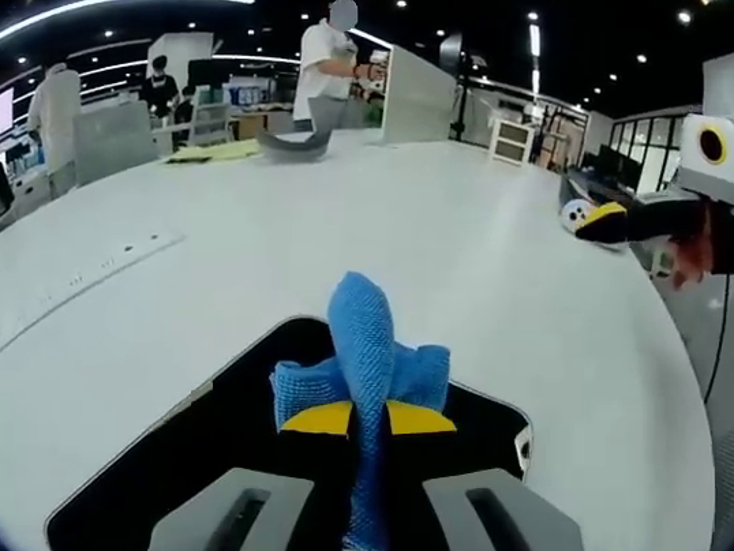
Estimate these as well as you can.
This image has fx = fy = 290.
Prompt: Distance of the white table at (317, 236) from the lens? Answer in mm.
Response: about 289 millimeters

Prompt: Distance of the spot at (187, 57) from the lens? Answer in mm.
Response: about 3482 millimeters

Prompt: Distance of the spot at (459, 322) from the lens? Answer in mm.
Response: about 201 millimeters

